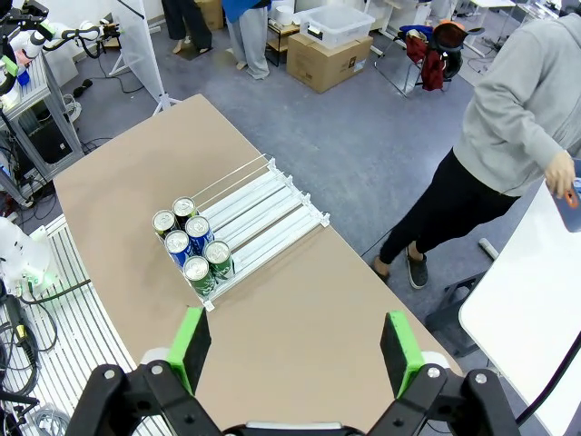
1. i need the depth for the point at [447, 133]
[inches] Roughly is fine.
~92 in
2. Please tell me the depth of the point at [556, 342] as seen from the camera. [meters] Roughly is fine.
~0.71 m
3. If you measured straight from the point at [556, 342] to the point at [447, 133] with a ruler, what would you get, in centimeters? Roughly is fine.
~199 cm
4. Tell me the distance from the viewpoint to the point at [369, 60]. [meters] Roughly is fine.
~2.70 m
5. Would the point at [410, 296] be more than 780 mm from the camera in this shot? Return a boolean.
True
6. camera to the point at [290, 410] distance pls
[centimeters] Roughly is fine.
~63 cm
